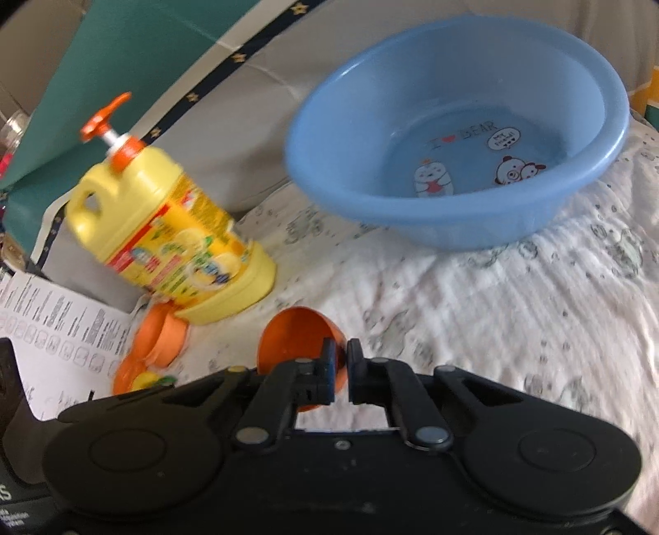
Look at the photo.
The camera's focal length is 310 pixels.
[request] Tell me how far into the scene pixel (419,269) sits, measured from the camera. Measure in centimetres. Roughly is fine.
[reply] Its depth is about 23 centimetres.
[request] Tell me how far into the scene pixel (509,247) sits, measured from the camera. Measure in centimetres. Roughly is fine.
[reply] Its depth is about 20 centimetres.
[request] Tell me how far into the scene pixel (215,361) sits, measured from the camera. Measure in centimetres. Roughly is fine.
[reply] Its depth is about 31 centimetres.
